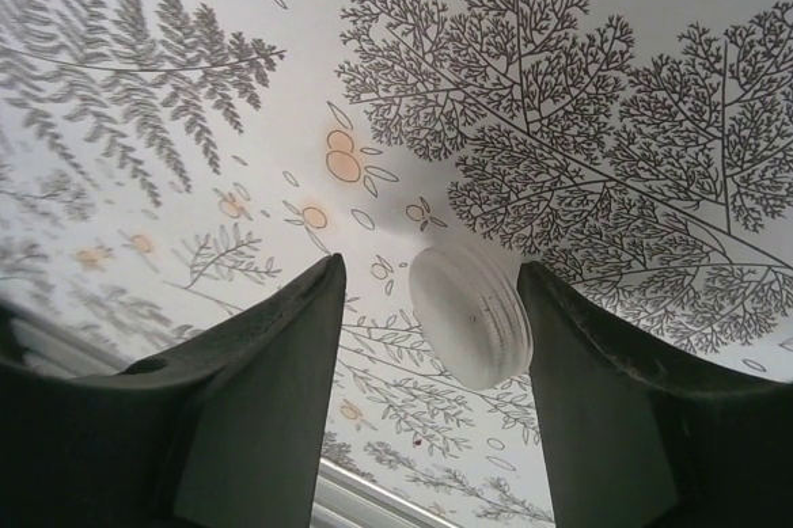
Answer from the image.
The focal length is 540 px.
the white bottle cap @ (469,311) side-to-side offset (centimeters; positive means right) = +1
